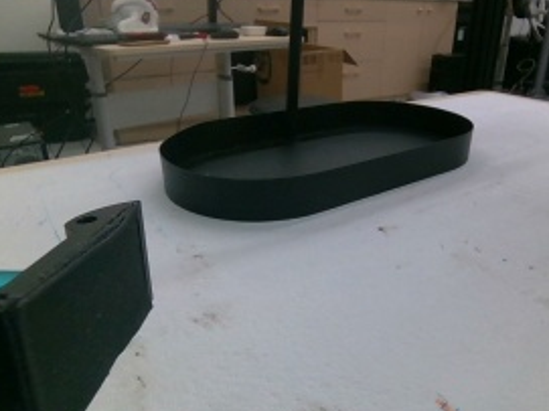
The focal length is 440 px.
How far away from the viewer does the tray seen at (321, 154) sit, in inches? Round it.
roughly 17 in
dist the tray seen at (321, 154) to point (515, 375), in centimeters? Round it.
roughly 30 cm
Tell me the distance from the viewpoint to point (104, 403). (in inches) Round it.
roughly 7 in
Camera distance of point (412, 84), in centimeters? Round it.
roughly 260 cm
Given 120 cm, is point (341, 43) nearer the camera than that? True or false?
false
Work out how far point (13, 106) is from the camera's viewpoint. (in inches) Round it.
roughly 60 in
